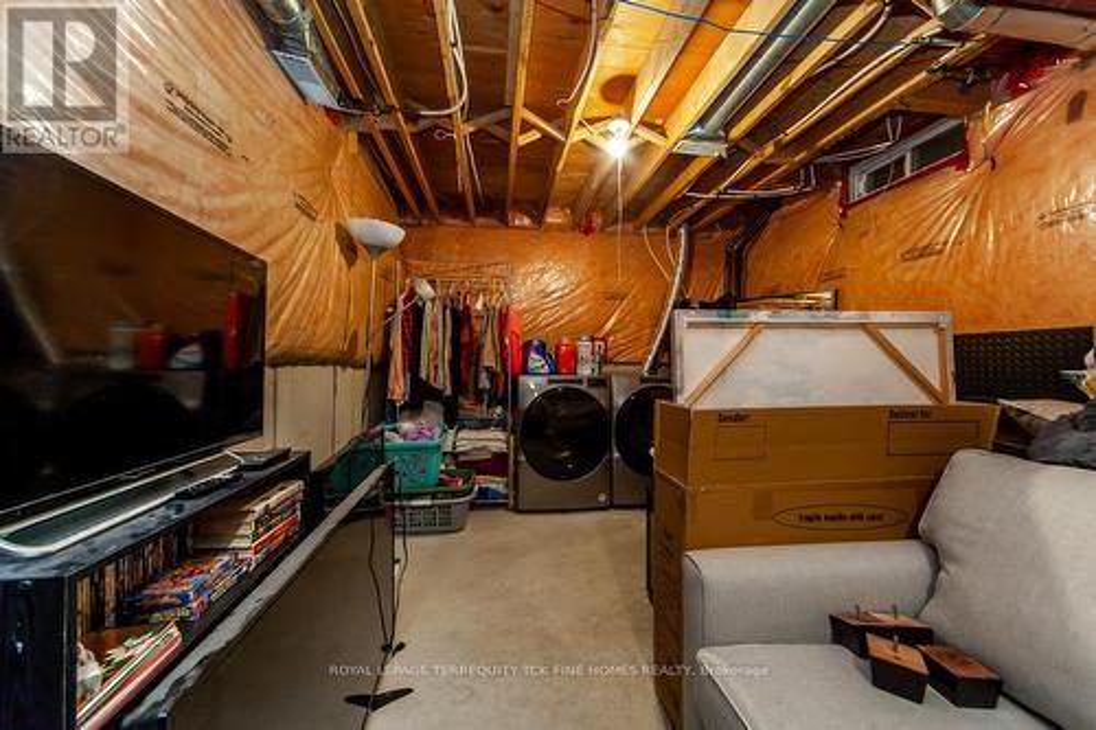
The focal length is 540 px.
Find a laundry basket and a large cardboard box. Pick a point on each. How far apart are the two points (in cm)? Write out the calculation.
Laundry basket: pixel (432, 511), depth ~ 338.1 cm
Large cardboard box: pixel (790, 487), depth ~ 187.3 cm
Gap across the image ~ 165.2 cm
Depth gap = 338.1 - 187.3 = 150.8 cm
Total distance = sqrt(gap across the image**2 + depth gap**2) = sqrt(165.2**2 + 150.8**2) = 223.7 cm
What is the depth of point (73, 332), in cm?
123.9
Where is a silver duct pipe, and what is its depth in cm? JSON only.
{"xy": [669, 299], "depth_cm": 437.2}
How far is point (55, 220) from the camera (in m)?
1.210
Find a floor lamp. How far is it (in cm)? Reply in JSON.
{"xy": [375, 248], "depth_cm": 286.4}
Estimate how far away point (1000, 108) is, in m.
2.400
